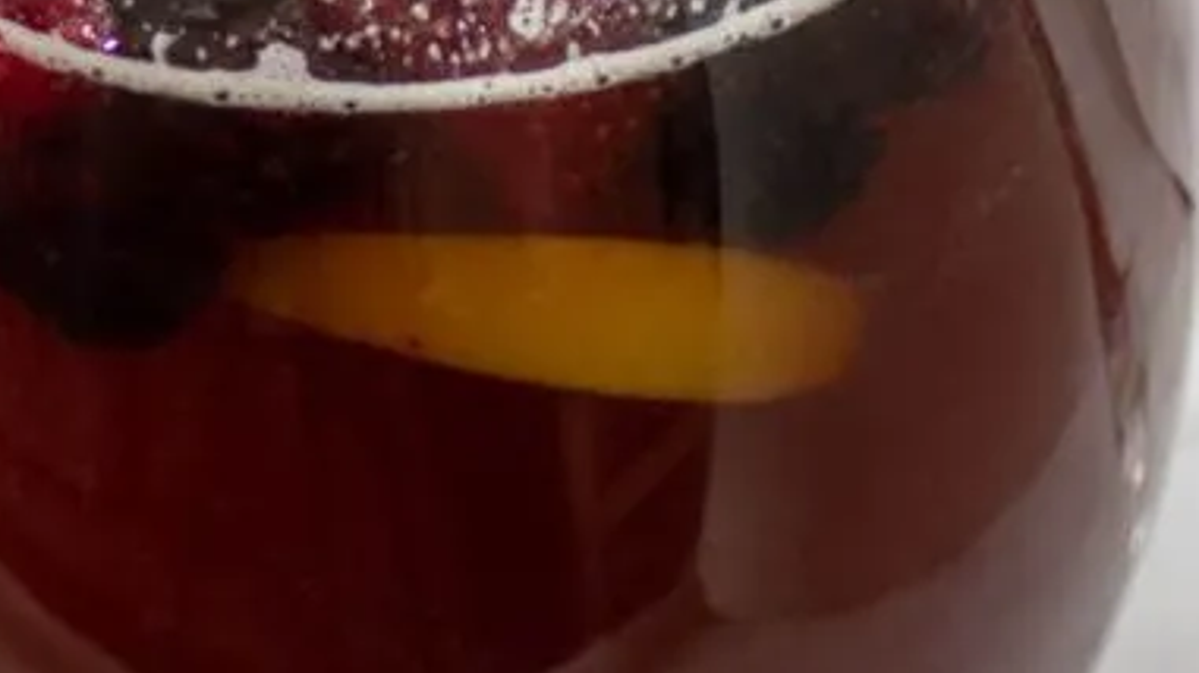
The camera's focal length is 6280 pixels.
In camera coordinates, the peach slice at (571, 309) has a depth of 58.6 cm.
